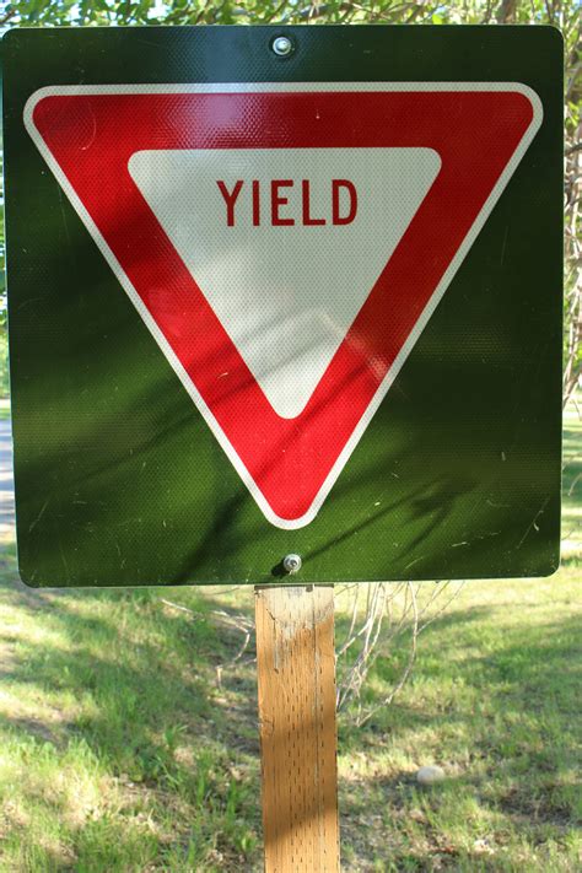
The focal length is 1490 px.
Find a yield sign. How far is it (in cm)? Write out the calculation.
Position in the image: (286, 241)
Edge pixels: (69, 197), (452, 274)
Size in the image = sqrt((452 - 69)^2 + (274 - 197)^2) = 391 px
Real size: about 42.8 cm
Depth = focal length * real size / size in the image = 1490 * 42.8 / 391 = 163.1 cm
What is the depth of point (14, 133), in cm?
164.0
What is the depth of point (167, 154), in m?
1.63
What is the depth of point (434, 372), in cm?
165.2
